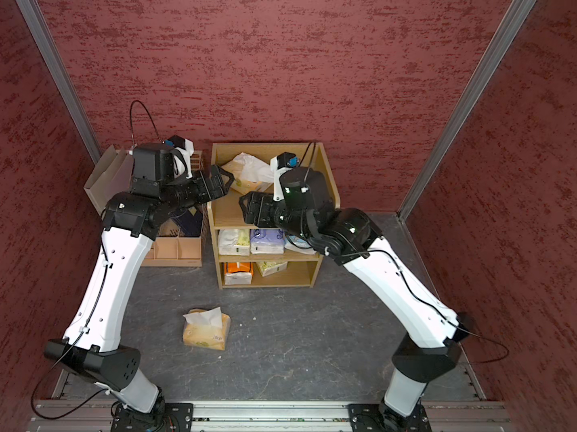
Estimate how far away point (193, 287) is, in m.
1.009
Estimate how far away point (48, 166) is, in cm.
81.8
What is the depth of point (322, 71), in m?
0.839
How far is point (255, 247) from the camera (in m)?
0.862
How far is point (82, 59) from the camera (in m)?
0.818
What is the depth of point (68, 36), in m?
0.778
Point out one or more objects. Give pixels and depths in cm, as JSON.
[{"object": "orange white tissue box", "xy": [237, 273], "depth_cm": 94.5}, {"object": "dark blue book", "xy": [189, 226], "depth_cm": 106.4}, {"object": "small green yellow tissue pack", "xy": [275, 266], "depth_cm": 98.9}, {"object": "grey cardboard folder", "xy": [93, 188], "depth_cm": 86.9}]
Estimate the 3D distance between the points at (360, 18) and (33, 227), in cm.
99.2
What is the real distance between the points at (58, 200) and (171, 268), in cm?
40.7
